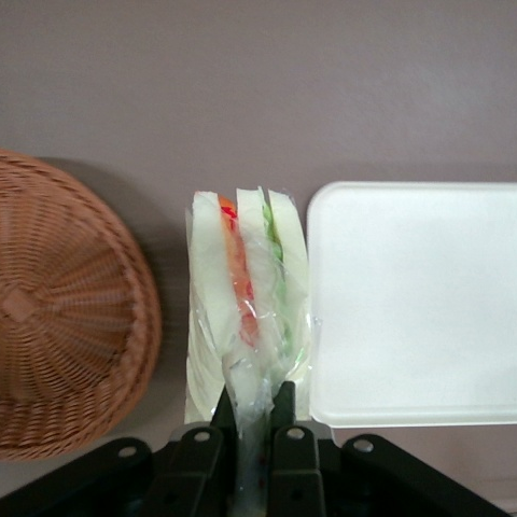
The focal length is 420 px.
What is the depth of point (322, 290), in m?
0.430
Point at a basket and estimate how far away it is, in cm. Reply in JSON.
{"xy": [44, 307], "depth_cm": 40.8}
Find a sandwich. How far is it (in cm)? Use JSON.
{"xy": [243, 303], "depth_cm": 15.6}
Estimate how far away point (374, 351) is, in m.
0.450
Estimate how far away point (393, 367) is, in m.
0.455
